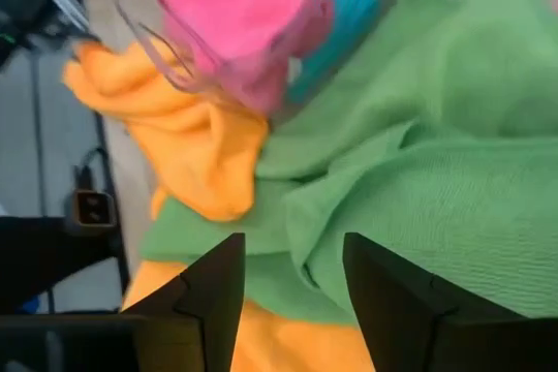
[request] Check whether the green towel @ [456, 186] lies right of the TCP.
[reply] yes
